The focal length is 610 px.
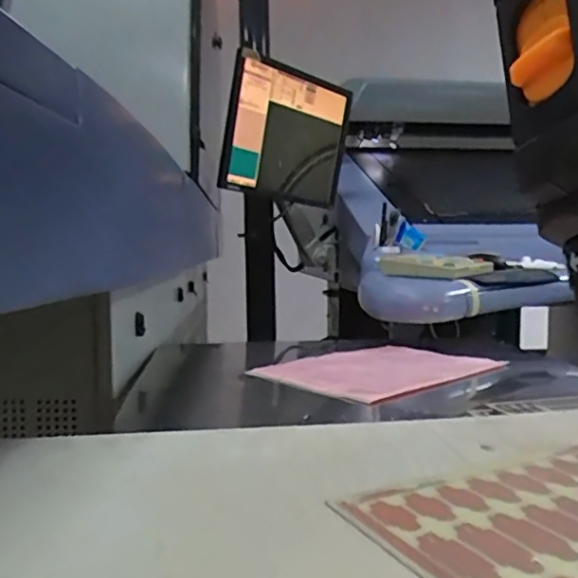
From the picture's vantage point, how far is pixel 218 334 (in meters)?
2.300

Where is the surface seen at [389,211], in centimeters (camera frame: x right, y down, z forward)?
(21.2, -16.3, 128.7)

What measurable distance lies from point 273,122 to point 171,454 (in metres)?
1.244

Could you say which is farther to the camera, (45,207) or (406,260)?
(406,260)

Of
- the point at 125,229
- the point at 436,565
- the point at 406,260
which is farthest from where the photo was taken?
the point at 406,260

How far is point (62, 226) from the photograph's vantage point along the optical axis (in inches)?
33.77

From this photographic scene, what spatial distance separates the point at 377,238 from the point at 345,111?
0.464 m

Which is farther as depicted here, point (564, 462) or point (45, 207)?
point (45, 207)

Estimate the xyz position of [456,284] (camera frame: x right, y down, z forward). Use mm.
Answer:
(291, -7, 1063)

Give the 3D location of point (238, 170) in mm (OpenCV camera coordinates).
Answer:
(-113, -266, 1367)

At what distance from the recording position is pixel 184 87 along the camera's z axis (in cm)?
104.7

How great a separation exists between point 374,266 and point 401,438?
3.191 ft

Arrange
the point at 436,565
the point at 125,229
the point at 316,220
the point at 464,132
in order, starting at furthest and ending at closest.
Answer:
the point at 464,132 → the point at 316,220 → the point at 125,229 → the point at 436,565

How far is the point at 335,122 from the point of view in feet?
5.161

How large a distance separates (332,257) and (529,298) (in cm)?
64.2

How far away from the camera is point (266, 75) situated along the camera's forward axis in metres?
1.403

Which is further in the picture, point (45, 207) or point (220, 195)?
point (220, 195)

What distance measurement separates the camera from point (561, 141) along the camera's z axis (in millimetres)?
130

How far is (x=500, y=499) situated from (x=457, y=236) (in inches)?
48.48

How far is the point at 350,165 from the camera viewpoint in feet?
5.957

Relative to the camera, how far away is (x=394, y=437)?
1.024ft

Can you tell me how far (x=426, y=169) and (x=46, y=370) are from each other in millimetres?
1552

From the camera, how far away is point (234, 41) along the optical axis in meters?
2.123
